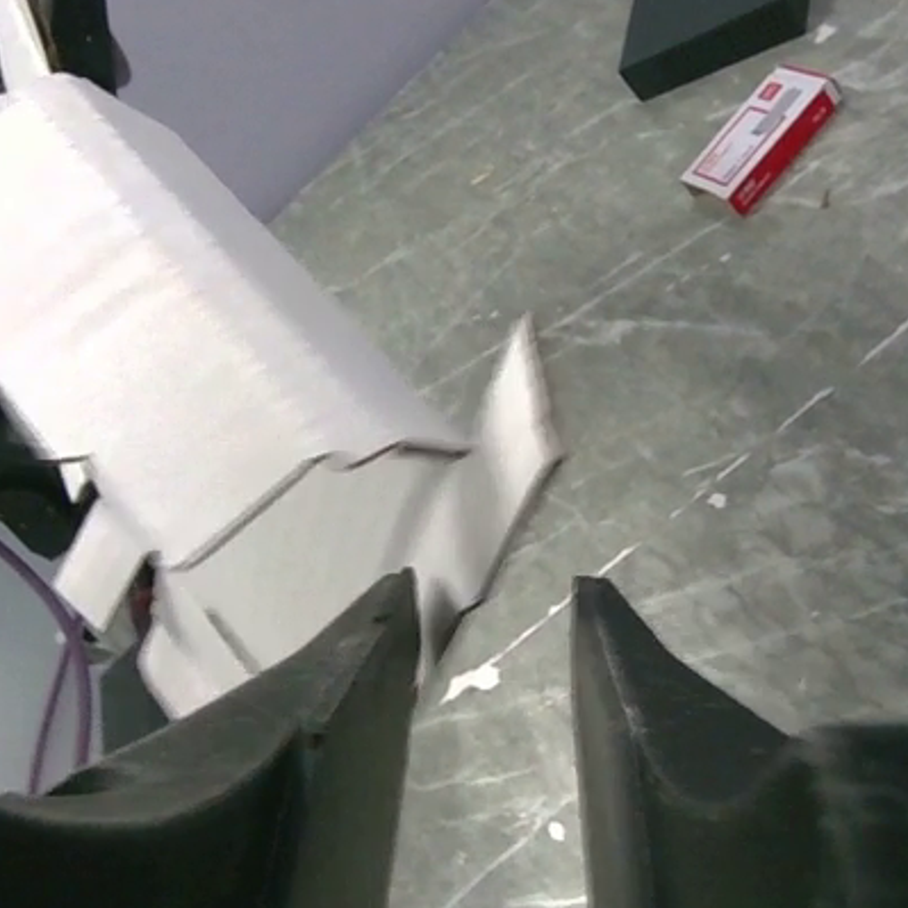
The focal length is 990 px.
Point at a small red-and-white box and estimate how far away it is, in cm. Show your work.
Position in the image: (788, 108)
Opposite edges: (713, 196), (818, 73)
Apparent span = √((818 − 713)² + (196 − 73)²) = 162 px
Physical span ≈ 7.4 cm
Distance from the camera = focal length × physical span / apparent span = 990 × 7.4 / 162 = 45.2 cm
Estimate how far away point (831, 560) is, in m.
0.356
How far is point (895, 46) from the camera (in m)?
0.458
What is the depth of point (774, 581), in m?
0.366
